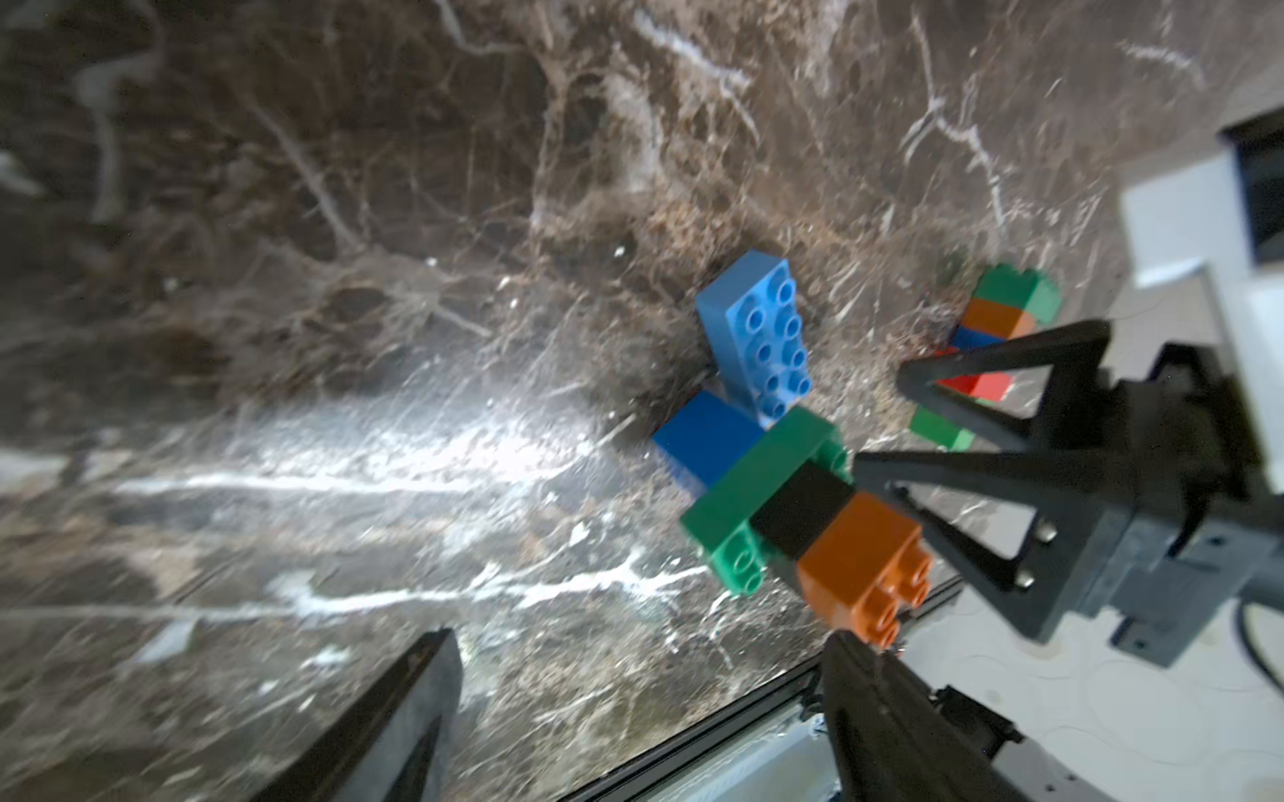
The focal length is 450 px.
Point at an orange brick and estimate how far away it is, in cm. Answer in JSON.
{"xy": [867, 563], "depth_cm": 12.8}
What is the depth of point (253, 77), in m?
0.09
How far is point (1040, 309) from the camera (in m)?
0.30
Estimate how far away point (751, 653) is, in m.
0.35
